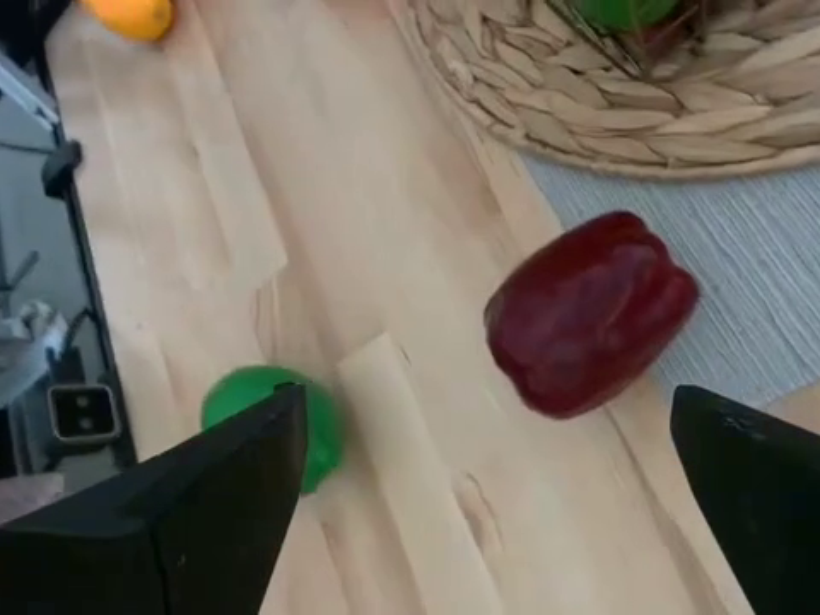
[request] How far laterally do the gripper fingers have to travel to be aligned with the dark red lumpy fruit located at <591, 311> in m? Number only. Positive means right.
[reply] 0.043
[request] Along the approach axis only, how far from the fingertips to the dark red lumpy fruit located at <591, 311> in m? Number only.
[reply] 0.097
